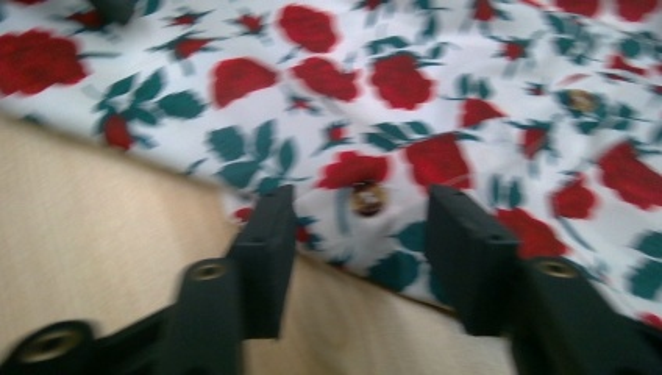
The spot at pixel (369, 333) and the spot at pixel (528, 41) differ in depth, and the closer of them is the spot at pixel (369, 333).
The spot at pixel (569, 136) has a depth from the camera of 169 mm.
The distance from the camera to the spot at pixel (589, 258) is 143 mm.
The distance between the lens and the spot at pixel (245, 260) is 69 mm.
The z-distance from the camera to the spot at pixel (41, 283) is 109 mm.
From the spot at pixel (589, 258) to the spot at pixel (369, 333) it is 102 mm.
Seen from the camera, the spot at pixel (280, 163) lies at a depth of 139 mm.
